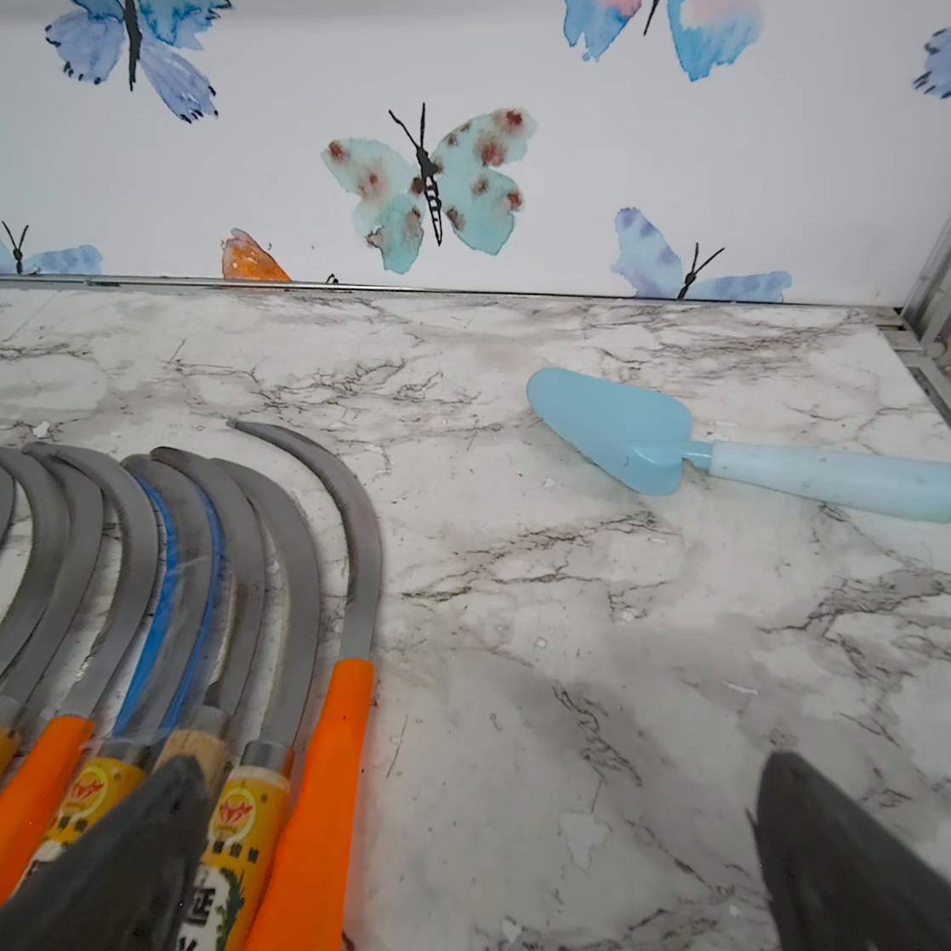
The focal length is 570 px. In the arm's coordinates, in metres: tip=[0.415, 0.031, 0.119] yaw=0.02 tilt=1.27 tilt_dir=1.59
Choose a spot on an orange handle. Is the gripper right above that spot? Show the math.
Orange handle: pixel (295, 937)
Spot straight below the gripper: (474, 928)
Gap right in the picture ≈ -0.049 m
Gap up in the picture ≈ -0.005 m
Picture right, in the arm's axes = (cos(yaw), sin(yaw)) = (cos(0.02), sin(0.02)) = (1.000, 0.020)
Picture up, in the arm's axes = (-sin(yaw), cos(yaw)) = (-0.020, 1.000)
Move = gap right × picture right + gap up × picture up = -0.049 × (1.000, 0.020) + (-0.005) × (-0.020, 1.000) = (-0.049, -0.006) m
Goal = tip + move = (0.415, 0.031) + (-0.049, -0.006) = (0.366, 0.025) m
Distance to move = √((-0.049)² + (-0.006)²) = 0.049 m
Lined up (within 0.02 m)? 0.049 ≥ 0.02, so no
